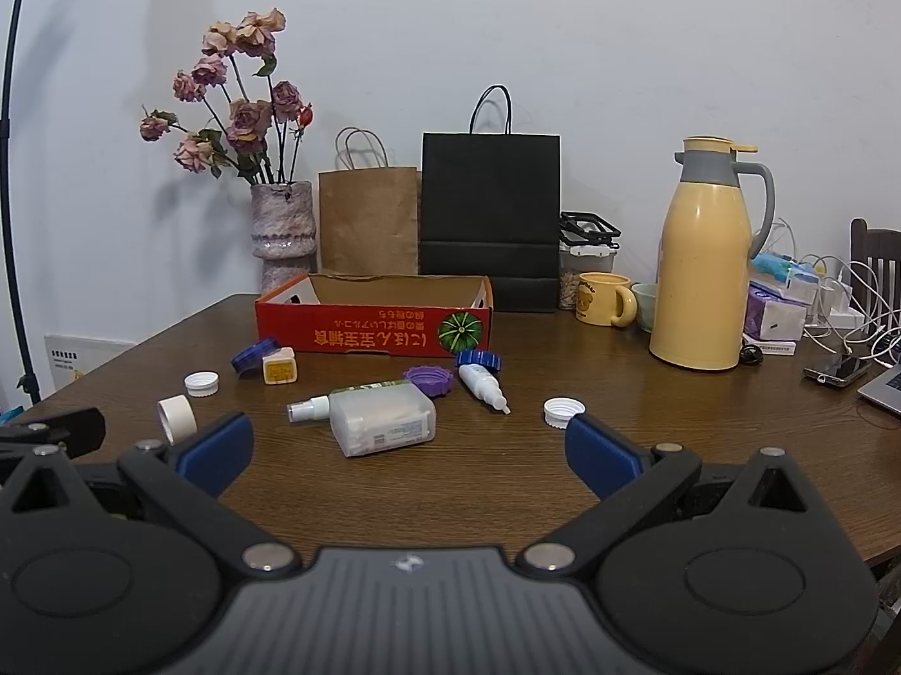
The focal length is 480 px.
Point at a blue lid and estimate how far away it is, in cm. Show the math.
Location: (250, 360)
Opposite edges: (234, 369), (279, 344)
Size in pixels = √((279 - 234)² + (369 - 344)²) = 51 px
True size ≈ 6.4 cm
Distance from the camera = focal length · true size / size in pixels = 480 · 6.4 / 51 = 60.2 cm
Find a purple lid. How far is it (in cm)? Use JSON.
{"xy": [433, 379], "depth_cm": 52.3}
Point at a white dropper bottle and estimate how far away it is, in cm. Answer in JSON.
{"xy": [475, 377], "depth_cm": 51.6}
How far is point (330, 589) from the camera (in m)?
0.049
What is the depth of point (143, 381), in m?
0.546
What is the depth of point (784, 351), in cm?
58.5
